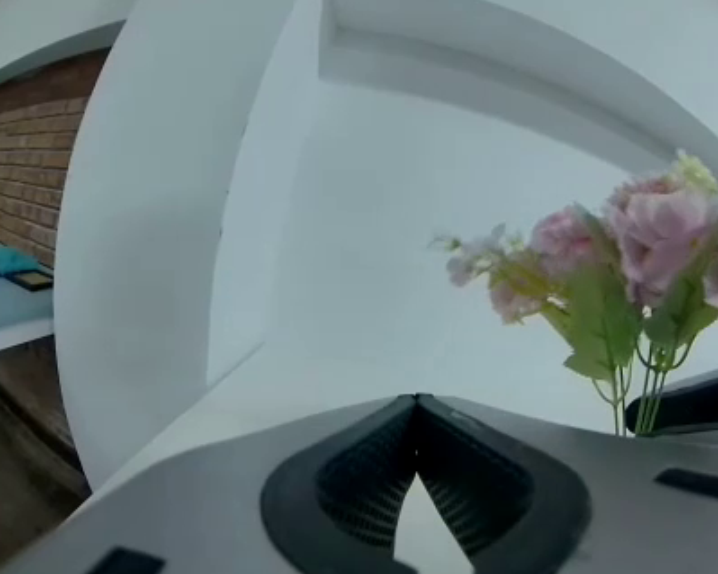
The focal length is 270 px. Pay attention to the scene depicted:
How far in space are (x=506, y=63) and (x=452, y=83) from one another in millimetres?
123

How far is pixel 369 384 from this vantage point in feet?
1.702

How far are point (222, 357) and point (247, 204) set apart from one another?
0.740ft

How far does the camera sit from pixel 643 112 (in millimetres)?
314

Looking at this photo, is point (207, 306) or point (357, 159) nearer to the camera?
point (207, 306)

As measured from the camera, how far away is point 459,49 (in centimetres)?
39.1

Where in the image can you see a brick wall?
(0, 150)

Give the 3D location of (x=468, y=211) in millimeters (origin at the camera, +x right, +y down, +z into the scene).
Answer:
(198, -139, 455)

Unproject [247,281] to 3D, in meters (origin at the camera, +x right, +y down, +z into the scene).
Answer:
(-0.178, -0.007, 0.430)

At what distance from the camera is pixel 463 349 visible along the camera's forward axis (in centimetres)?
49.6

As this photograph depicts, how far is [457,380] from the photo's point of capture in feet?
1.655

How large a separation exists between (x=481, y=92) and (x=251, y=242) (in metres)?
0.498

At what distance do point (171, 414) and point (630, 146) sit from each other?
100.3 cm

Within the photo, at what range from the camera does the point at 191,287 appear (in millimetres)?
336

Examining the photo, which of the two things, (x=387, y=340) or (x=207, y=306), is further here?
(x=387, y=340)

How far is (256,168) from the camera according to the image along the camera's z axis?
356 millimetres

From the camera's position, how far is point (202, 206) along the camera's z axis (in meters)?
0.319

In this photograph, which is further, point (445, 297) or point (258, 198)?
point (445, 297)
